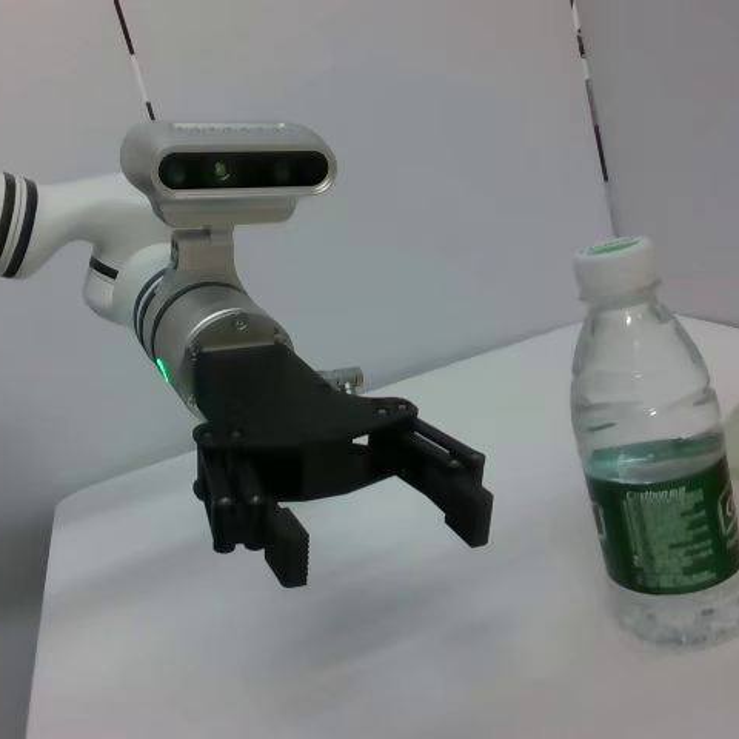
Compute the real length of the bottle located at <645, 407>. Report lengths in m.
roughly 0.180m
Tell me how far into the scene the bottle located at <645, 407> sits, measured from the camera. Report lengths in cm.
roughly 38.8cm
